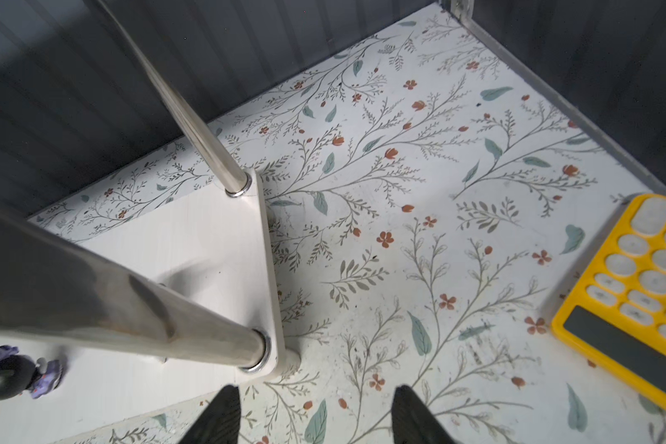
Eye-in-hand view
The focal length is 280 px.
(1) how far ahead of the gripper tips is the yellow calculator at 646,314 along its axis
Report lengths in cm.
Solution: 8.0 centimeters
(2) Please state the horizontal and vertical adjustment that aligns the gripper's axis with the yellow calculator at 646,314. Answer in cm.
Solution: 21.8 centimeters right / 3.7 centimeters down
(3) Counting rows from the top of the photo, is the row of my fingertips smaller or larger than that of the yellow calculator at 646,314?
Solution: larger
